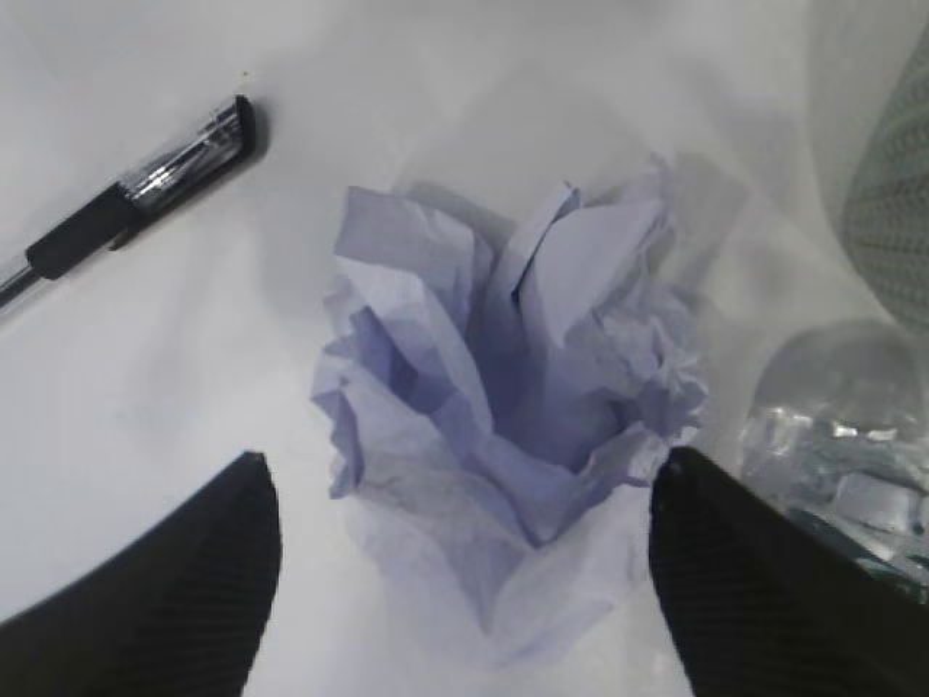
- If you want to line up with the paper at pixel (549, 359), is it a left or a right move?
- Right.
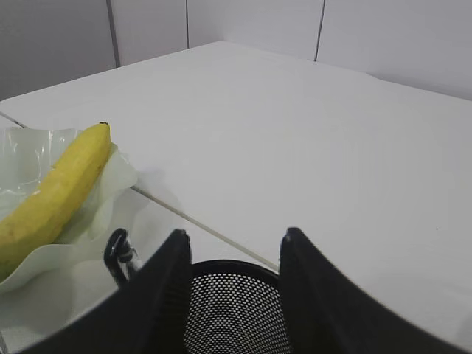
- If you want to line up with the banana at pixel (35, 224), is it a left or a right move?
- Left.
